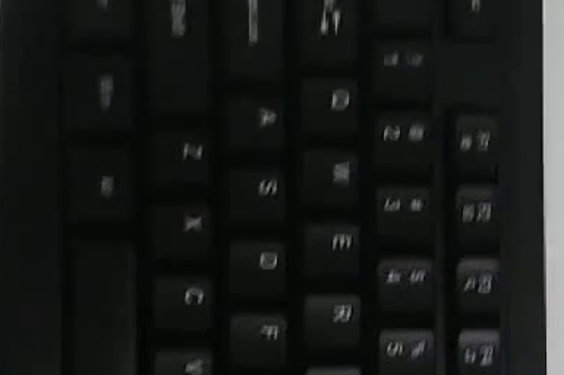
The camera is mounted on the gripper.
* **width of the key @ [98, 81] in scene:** 1.6 centimeters
